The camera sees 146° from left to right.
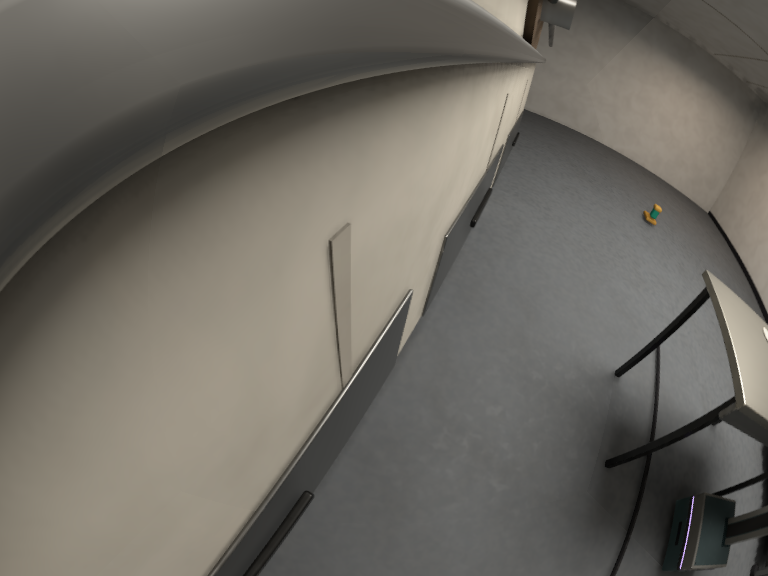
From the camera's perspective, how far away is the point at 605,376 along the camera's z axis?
54.29 inches

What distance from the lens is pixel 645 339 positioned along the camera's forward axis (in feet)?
5.142

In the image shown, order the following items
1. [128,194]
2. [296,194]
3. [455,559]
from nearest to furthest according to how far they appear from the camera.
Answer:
1. [128,194]
2. [296,194]
3. [455,559]

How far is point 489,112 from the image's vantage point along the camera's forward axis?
36.79 inches

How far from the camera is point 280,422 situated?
430mm

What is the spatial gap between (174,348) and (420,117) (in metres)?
0.443

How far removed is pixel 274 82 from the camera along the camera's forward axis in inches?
2.68

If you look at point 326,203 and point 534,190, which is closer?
point 326,203

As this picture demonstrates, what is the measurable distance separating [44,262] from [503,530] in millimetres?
1453

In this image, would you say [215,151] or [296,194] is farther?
[296,194]

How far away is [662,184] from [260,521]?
7.793 metres

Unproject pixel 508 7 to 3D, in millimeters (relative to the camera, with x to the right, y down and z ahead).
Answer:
(309, -696, 467)

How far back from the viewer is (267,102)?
0.250 ft

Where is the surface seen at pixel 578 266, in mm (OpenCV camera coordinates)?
(1502, -166, 1983)

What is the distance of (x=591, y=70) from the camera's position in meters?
4.043

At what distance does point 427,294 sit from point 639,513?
5.548ft

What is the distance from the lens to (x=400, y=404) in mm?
1255

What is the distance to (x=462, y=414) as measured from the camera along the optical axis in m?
1.238

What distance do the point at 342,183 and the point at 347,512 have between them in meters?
1.164

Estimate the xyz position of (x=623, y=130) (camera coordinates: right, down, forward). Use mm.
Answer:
(5271, -3466, 4476)

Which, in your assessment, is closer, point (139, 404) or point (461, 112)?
point (139, 404)

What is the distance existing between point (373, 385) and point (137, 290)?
3.036 ft

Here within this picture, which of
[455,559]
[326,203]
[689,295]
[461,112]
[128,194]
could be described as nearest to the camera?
[128,194]
